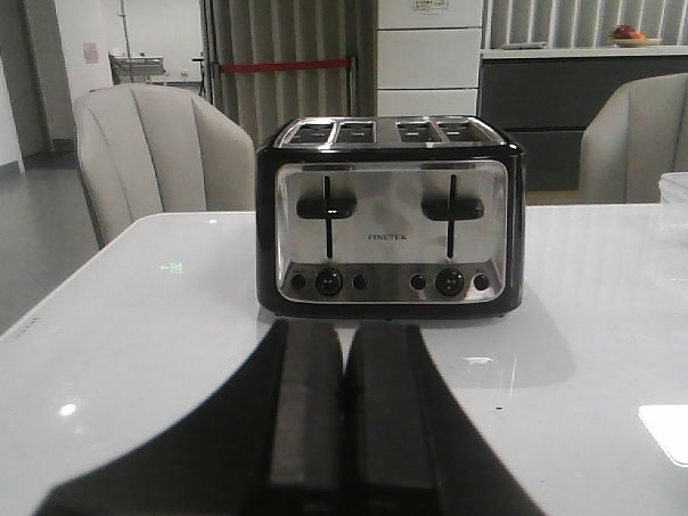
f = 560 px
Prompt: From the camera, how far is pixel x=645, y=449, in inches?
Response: 15 in

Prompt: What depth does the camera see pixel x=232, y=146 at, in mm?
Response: 1607 mm

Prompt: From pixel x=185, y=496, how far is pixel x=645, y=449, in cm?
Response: 40 cm

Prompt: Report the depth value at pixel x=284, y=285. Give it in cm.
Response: 54 cm

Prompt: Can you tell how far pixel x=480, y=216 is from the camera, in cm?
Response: 51 cm

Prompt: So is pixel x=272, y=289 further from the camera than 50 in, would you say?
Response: no

